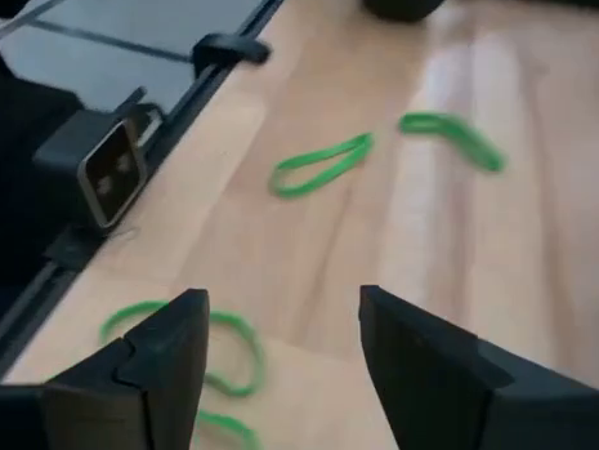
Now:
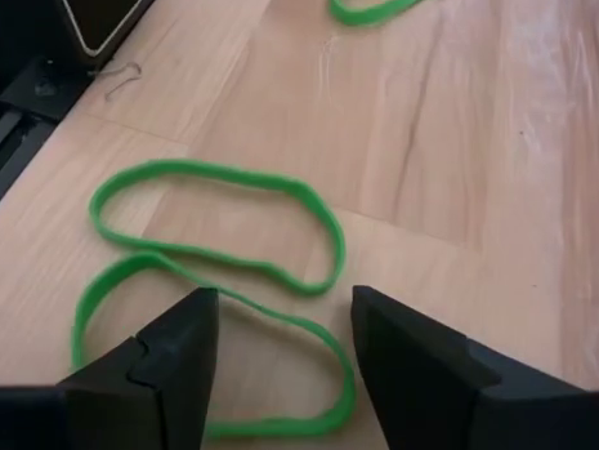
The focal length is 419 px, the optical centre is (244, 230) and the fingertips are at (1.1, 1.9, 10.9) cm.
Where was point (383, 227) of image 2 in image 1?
[292, 348]
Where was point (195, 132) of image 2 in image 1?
[173, 277]
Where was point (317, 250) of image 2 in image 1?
[245, 363]
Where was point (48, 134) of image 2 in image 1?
[73, 280]
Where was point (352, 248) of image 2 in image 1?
[269, 363]
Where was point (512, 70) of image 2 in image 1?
[395, 229]
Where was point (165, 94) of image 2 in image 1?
[154, 250]
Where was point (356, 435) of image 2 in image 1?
out of view
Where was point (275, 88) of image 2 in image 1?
[228, 244]
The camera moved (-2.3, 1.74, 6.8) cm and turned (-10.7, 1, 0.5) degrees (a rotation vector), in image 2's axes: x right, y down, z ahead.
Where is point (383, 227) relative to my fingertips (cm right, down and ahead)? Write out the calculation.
Same point in image 1: (292, 348)
Lens distortion: small
Corrected for the turn = (292, 348) rotated by (10.7, -1, -0.5) degrees = (284, 266)
Shift in x = 284 − 383 = -99 px
Pixels from centre = 284 − 244 = 40 px
Depth = (focal length × move right − pixels from centre × move ahead) ÷ shift = (419 × (-2.3) − 40 × 6.8) ÷ (-99) = (-963.7 − 272) ÷ (-99) = -1235.7 ÷ (-99) = 12.5 cm
Right of the camera = (x − centre x) × depth ÷ focal length = (383 − 244) × 12.5 ÷ 419 = 4.1 cm
Down from the camera = (y − centre y) × depth ÷ focal length = (227 − 230) × 12.5 ÷ 419 = -0.1 cm
From the fingertips = (right, down, depth) − fingertips = (4.1, -0.1, 12.5) − (1.1, 1.9, 10.9) = (3.0, -2.0, 1.6) cm
Would closing now pinch that exact spot? no
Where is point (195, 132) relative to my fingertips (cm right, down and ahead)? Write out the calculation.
Same point in image 1: (173, 277)
Lens distortion: small
Corrected for the turn = (173, 277) rotated by (10.7, -1, -0.5) degrees = (166, 199)
Shift in y = 199 − 132 = 67 px
Pixels from centre = 199 − 230 = -31 px
Depth = (focal length × move down − pixels from centre × move ahead) ÷ shift = (419 × 1.74 − (-31) × 6.8) ÷ 67 = (729.06 − (-210.8)) ÷ 67 = 939.86 ÷ 67 = 14.0 cm
Right of the camera = (x − centre x) × depth ÷ focal length = (195 − 244) × 14.0 ÷ 419 = -1.6 cm
Down from the camera = (y − centre y) × depth ÷ focal length = (132 − 230) × 14.0 ÷ 419 = -3.3 cm
From the fingertips = (right, down, depth) − fingertips = (-1.6, -3.3, 14.0) − (1.1, 1.9, 10.9) = (-2.7, -5.2, 3.1) cm
Would closing now pinch that exact spot? no
